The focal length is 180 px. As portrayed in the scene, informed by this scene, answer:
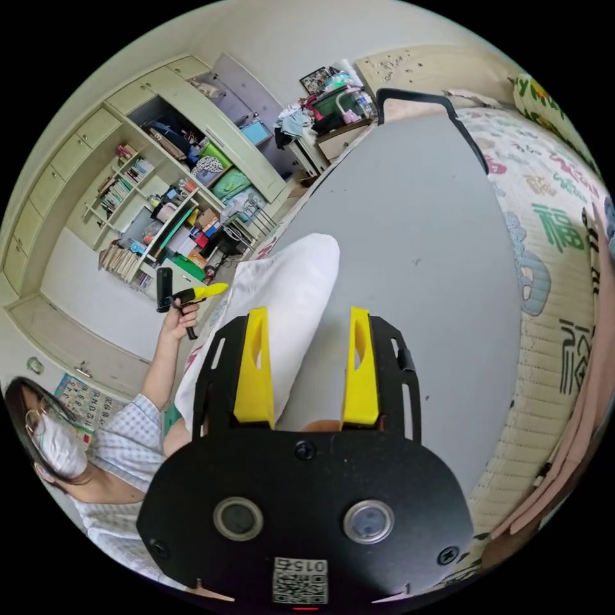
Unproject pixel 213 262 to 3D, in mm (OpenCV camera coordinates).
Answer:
(-1285, -650, 2186)

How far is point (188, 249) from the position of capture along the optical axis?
1.74 meters

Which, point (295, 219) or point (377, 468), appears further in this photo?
point (295, 219)

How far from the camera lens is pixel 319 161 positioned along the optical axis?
140.2 cm

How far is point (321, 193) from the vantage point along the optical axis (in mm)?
412

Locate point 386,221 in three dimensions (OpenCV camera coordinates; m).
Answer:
(0.115, -0.131, 0.233)

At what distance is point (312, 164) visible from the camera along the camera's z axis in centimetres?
148.0

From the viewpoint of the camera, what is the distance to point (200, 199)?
1.50 m

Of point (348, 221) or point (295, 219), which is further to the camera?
point (295, 219)

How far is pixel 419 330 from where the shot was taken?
5.57 inches

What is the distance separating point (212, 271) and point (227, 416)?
8.386 feet

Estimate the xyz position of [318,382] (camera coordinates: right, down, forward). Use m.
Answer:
(0.010, 0.072, 0.174)

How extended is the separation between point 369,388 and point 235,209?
138.3 centimetres

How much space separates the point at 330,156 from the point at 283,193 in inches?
36.97

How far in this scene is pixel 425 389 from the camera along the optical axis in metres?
0.12

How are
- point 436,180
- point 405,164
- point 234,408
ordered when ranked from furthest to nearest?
1. point 405,164
2. point 436,180
3. point 234,408

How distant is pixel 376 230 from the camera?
0.771 feet

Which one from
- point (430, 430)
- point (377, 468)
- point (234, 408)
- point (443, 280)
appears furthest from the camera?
point (443, 280)

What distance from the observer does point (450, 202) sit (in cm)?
18.0

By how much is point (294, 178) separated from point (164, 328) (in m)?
2.52

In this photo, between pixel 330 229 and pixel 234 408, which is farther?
pixel 330 229

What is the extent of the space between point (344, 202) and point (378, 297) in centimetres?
25.5
